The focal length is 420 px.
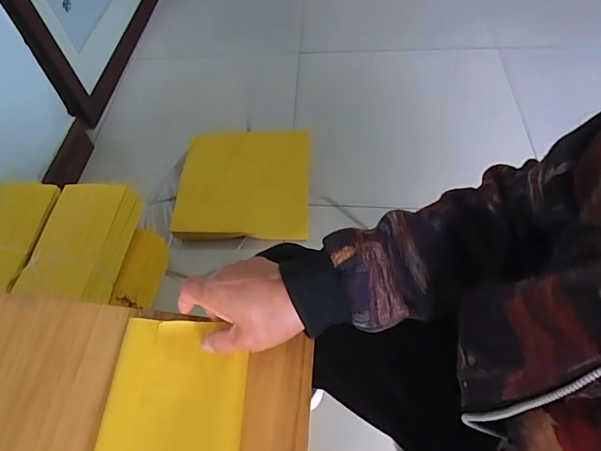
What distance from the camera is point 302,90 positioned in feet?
4.368

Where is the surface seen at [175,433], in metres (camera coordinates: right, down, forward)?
(-0.104, 0.169, 0.346)

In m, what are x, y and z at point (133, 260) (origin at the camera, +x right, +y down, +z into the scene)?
(-0.316, 0.066, 0.761)

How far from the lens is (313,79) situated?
4.290 feet

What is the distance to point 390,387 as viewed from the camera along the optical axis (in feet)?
1.366

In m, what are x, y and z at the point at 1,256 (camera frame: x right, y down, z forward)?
(-0.523, 0.055, 0.676)

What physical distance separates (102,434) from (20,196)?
57.8 centimetres

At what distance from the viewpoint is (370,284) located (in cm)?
32.7

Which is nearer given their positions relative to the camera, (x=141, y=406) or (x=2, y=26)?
(x=141, y=406)

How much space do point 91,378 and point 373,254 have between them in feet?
0.932

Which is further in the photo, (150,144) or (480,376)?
(150,144)

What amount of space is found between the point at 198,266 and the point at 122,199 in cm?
26.7

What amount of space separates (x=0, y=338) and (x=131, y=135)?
117.4 centimetres

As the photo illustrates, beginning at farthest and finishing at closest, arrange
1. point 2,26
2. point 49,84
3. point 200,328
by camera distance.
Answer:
point 49,84
point 2,26
point 200,328

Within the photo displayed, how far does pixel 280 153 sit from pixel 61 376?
74.9 centimetres

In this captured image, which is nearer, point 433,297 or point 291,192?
point 433,297

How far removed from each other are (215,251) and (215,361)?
600 millimetres

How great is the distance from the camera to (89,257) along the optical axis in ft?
2.278

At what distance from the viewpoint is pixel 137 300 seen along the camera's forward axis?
76.3cm

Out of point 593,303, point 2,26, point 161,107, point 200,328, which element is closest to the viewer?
point 593,303

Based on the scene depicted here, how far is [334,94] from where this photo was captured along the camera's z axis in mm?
1328

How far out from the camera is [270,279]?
35.0 centimetres

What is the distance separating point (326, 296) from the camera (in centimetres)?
33.6
